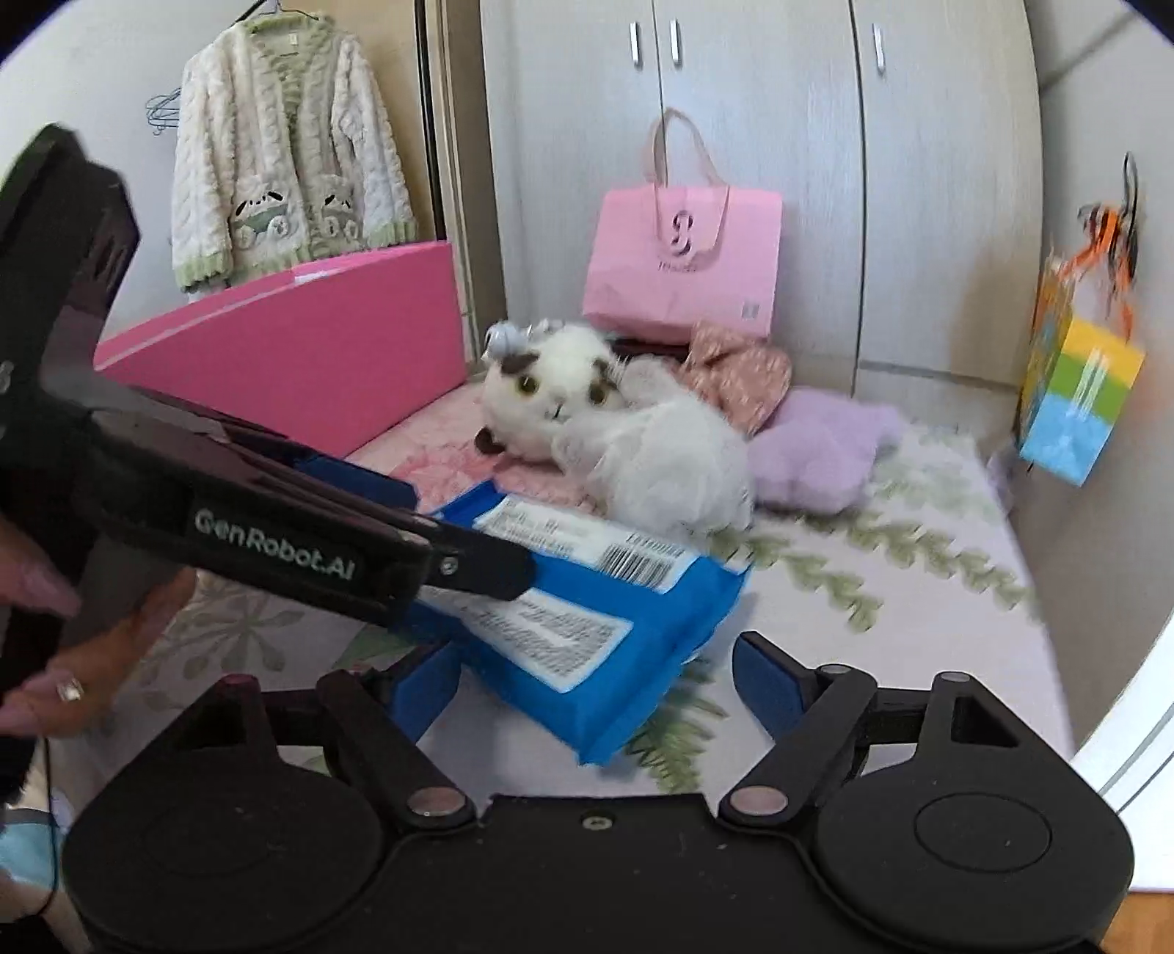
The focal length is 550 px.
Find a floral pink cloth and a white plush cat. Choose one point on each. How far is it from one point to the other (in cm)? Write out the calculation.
Floral pink cloth: at (735, 372), depth ≈ 25.0 cm
White plush cat: at (556, 376), depth ≈ 24.2 cm
Difference in the image plane ≈ 8.5 cm
Depth difference = 25.0 - 24.2 = 0.8 cm
Straight-line distance = √(difference in the image plane² + depth difference²) = √(8.5² + 0.8²) = 8.5 cm
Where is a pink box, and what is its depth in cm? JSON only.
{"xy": [328, 352], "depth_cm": 27.5}
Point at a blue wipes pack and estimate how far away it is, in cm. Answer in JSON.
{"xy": [621, 607], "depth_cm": 15.5}
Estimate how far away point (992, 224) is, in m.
0.654
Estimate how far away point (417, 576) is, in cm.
11.7
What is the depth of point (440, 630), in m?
0.161
